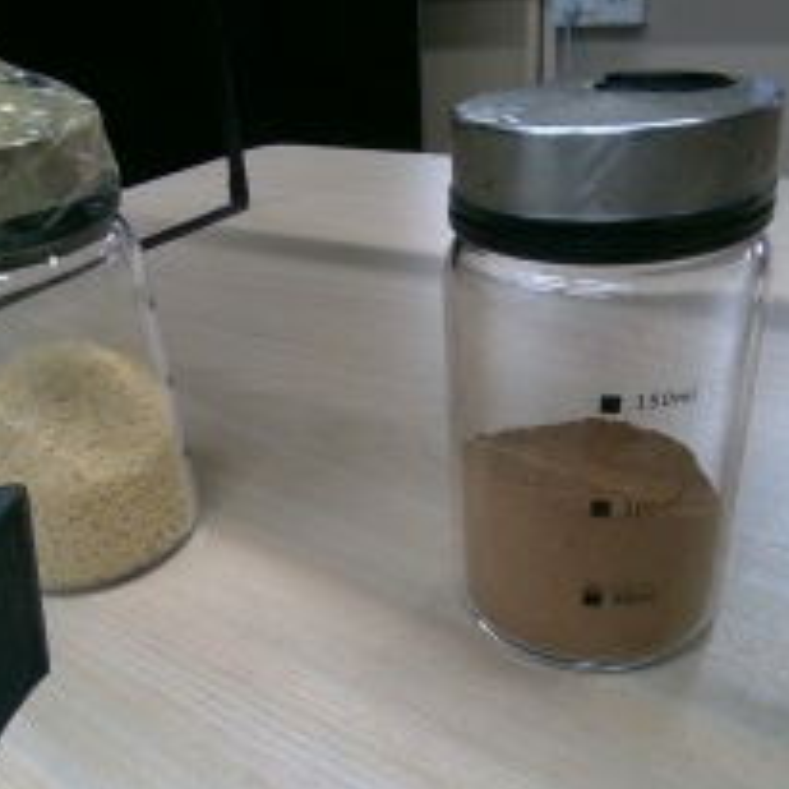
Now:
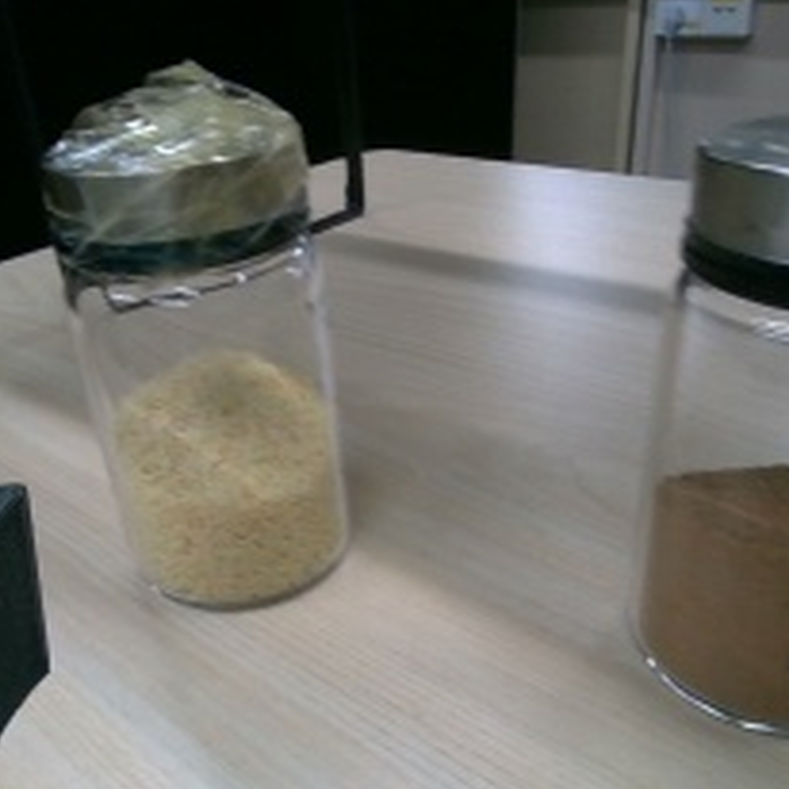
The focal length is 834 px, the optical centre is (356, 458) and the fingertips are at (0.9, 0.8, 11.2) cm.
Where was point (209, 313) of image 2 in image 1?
[19, 299]
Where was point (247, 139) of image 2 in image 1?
[33, 124]
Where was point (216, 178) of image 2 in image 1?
[2, 162]
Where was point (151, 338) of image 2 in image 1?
out of view
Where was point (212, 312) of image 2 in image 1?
[21, 297]
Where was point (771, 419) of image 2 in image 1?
[546, 369]
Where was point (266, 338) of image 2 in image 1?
[87, 323]
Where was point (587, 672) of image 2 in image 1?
[413, 626]
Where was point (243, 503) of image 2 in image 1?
[75, 486]
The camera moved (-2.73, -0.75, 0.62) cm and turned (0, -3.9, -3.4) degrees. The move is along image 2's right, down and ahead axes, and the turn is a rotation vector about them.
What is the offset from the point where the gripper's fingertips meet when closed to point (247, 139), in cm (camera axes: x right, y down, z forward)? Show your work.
Match in image 1: (33, 124)
Lens distortion: small
Corrected for the turn = (33, 124) rotated by (0, 3.9, 3.4) degrees = (116, 115)
Shift in x = 116 - 247 = -131 px
Pixels from centre = 116 - 356 = -240 px
Depth = (focal length · move right - pixels from centre · move ahead) / shift = (834 · (-2.73) - (-240) · 0.62) / (-131) = (-2276.82 - (-148.8)) / (-131) = -2128.02 / (-131) = 16.2 cm
Right of the camera = (x - centre x) · depth / focal length = (247 - 356) · 16.2 / 834 = -2.1 cm
Down from the camera = (y - centre y) · depth / focal length = (139 - 458) · 16.2 / 834 = -6.2 cm
From the fingertips = (right, down, depth) - fingertips = (-2.1, -6.2, 16.2) - (0.9, 0.8, 11.2) = (-3.0, -7.0, 5.0) cm
Is that point where the fingertips would close? no
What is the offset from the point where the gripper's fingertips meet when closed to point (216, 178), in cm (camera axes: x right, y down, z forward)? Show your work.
Match in image 1: (2, 162)
Lens distortion: small
Corrected for the turn = (2, 162) rotated by (0, 3.9, 3.4) degrees = (85, 151)
Shift in x = 85 - 216 = -131 px
Pixels from centre = 85 - 356 = -271 px
Depth = (focal length · move right - pixels from centre · move ahead) / shift = (834 · (-2.73) - (-271) · 0.62) / (-131) = (-2276.82 - (-168.02)) / (-131) = -2108.8 / (-131) = 16.1 cm
Right of the camera = (x - centre x) · depth / focal length = (216 - 356) · 16.1 / 834 = -2.7 cm
Down from the camera = (y - centre y) · depth / focal length = (178 - 458) · 16.1 / 834 = -5.4 cm
From the fingertips = (right, down, depth) - fingertips = (-2.7, -5.4, 16.1) - (0.9, 0.8, 11.2) = (-3.6, -6.2, 4.9) cm
Is that point where the fingertips would close? no
